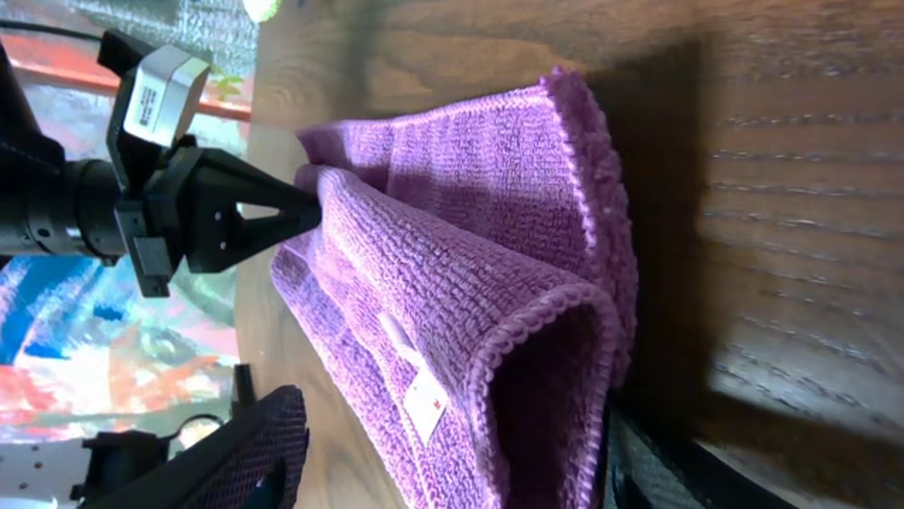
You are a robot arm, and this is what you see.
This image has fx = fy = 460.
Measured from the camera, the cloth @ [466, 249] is 10.8 cm away.
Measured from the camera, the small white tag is 12.8 cm away.
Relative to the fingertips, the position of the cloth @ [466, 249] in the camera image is higher.
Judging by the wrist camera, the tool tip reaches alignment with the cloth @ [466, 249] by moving up.
